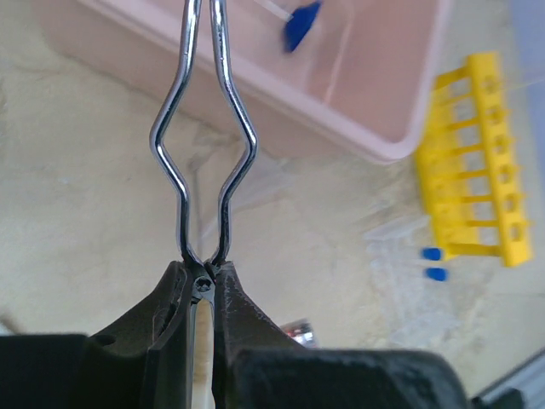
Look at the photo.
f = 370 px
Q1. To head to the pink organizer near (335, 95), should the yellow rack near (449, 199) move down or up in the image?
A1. up

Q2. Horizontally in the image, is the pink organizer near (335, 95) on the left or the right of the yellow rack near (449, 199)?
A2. left

